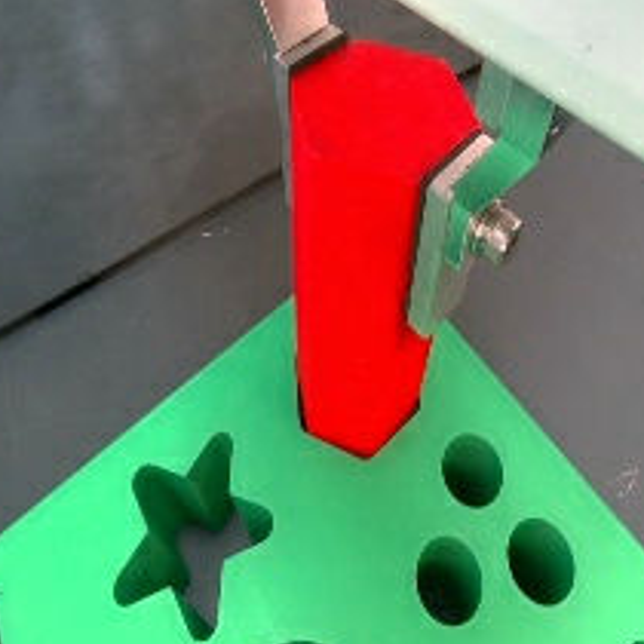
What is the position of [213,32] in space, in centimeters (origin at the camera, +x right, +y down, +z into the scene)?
(-6.8, -13.5, 30.3)

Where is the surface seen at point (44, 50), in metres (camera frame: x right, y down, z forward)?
(-0.157, -0.115, 0.277)

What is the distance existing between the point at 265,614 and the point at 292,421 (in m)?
0.054

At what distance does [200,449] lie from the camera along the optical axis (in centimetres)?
18.8

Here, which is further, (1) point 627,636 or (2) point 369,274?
(1) point 627,636

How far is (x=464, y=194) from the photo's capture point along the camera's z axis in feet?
0.333

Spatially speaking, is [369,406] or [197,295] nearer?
[369,406]

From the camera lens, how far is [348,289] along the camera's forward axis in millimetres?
130

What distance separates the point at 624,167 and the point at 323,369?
0.876ft

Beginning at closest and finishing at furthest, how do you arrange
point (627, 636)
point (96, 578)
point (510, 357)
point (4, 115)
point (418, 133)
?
point (418, 133) < point (627, 636) < point (96, 578) < point (510, 357) < point (4, 115)

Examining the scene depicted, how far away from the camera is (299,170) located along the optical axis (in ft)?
0.389

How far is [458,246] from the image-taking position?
0.343ft

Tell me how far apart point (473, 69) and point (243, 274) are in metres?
0.214

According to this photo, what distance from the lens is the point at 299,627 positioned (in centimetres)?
15.5

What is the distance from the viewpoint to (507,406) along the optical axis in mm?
185

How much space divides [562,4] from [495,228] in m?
0.036

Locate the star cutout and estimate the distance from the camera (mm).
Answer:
[191, 532], 224 mm

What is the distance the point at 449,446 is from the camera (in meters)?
0.182
